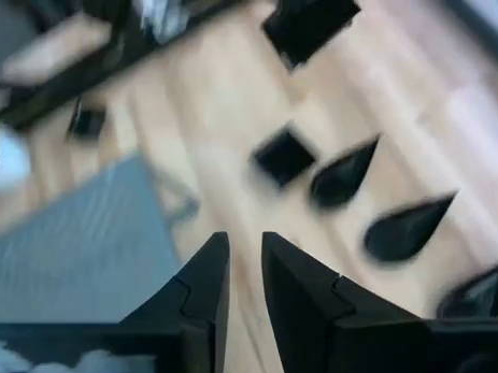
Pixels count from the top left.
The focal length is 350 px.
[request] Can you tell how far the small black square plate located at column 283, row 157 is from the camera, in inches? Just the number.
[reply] 16.1
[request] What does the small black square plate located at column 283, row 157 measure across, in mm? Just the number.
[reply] 54
